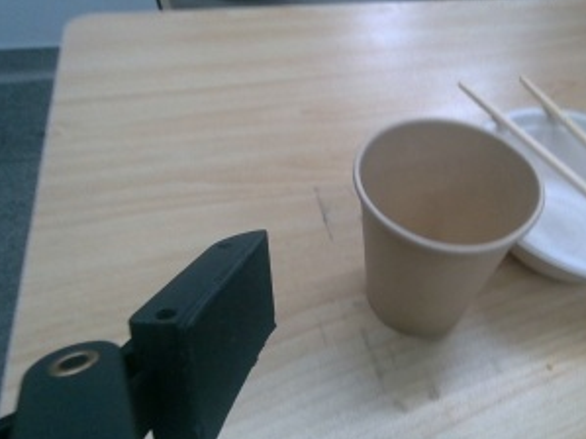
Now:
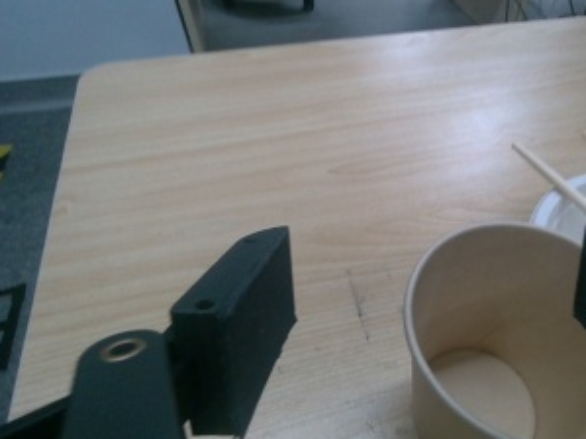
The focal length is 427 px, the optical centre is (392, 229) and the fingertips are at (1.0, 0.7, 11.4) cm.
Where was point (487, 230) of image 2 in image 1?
[423, 123]
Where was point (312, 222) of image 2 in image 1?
[284, 150]
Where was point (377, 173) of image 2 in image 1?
[344, 114]
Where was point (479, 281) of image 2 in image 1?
[420, 174]
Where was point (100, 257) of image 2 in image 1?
[94, 172]
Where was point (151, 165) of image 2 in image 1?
[139, 101]
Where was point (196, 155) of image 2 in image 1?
[180, 94]
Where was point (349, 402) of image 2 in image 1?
[314, 283]
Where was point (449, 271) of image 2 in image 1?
[393, 159]
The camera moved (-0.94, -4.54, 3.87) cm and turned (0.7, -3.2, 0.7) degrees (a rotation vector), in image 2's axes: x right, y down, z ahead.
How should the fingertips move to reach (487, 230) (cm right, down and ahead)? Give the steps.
In image 1: (423, 123)
Lens distortion: small
With the camera's turn undone = (423, 123) rotated by (-0.7, 3.2, -0.7) degrees = (446, 127)
Parallax in y = 127 - 230 = -103 px
Pixels from centre = 127 - 229 = -102 px
Depth = (focal length * move down - pixels from centre * move ahead) / parallax = (427 * (-4.54) - (-102) * 3.87) / (-103) = (-1938.58 - (-394.74)) / (-103) = -1543.84 / (-103) = 15.0 cm
Right of the camera = (x - centre x) * depth / focal length = (487 - 392) * 15.0 / 427 = 3.3 cm
Down from the camera = (y - centre y) * depth / focal length = (230 - 229) * 15.0 / 427 = 0.0 cm
From the fingertips = (right, down, depth) - fingertips = (3.3, 0.0, 15.0) - (1.0, 0.7, 11.4) = (2.3, -0.7, 3.6) cm
Would the fingertips close on that exact spot? no
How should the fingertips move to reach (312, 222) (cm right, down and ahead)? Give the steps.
In image 1: (284, 150)
Lens distortion: small
With the camera's turn undone = (284, 150) rotated by (-0.7, 3.2, -0.7) degrees = (308, 157)
Parallax in y = 157 - 222 = -65 px
Pixels from centre = 157 - 229 = -72 px
Depth = (focal length * move down - pixels from centre * move ahead) / parallax = (427 * (-4.54) - (-72) * 3.87) / (-65) = (-1938.58 - (-278.64)) / (-65) = -1659.94 / (-65) = 25.5 cm
Right of the camera = (x - centre x) * depth / focal length = (312 - 392) * 25.5 / 427 = -4.8 cm
Down from the camera = (y - centre y) * depth / focal length = (222 - 229) * 25.5 / 427 = -0.4 cm
From the fingertips = (right, down, depth) - fingertips = (-4.8, -0.4, 25.5) - (1.0, 0.7, 11.4) = (-5.8, -1.1, 14.1) cm
Would the fingertips close on that exact spot? no
